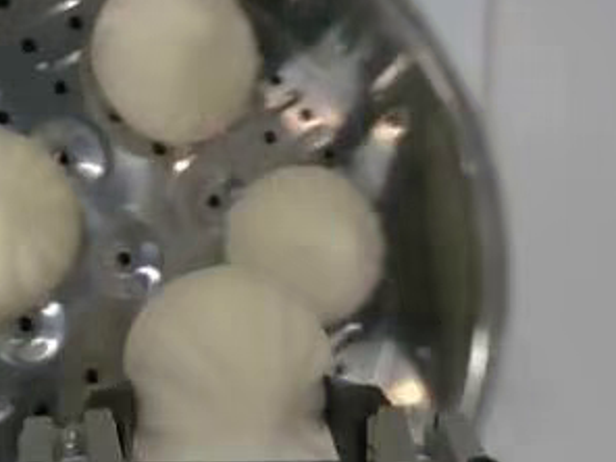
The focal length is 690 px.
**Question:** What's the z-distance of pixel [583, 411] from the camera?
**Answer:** 48.1 centimetres

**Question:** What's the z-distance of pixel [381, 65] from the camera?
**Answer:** 32.1 centimetres

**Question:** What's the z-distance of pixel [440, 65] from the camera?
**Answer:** 30.4 centimetres

